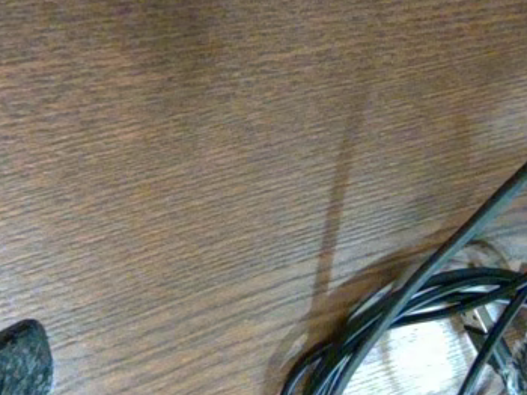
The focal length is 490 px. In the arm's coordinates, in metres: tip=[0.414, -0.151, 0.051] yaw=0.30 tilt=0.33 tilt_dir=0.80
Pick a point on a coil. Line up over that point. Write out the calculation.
Coil: at (416, 344)
Going straight down, the gripper lands at: (237, 233)
Error right in the picture ~ 0.069 m
Error up in the picture ~ -0.056 m
Picture right, in the arm's axes = (cos(yaw), sin(yaw)) = (cos(0.30), sin(0.30)) = (0.955, 0.296)
Picture up, in the arm's axes = (-sin(yaw), cos(yaw)) = (-0.296, 0.955)
Move = error right * picture right + error up * picture up = 0.069 * (0.955, 0.296) + (-0.056) * (-0.296, 0.955) = (0.082, -0.033) m
Goal = tip + move = (0.414, -0.151) + (0.082, -0.033) = (0.496, -0.184) m
Length of the move = sqrt(0.082**2 + (-0.033)**2) = 0.088 m
Lined up to begin with (within 0.02 m)? 0.088 >= 0.02, so no
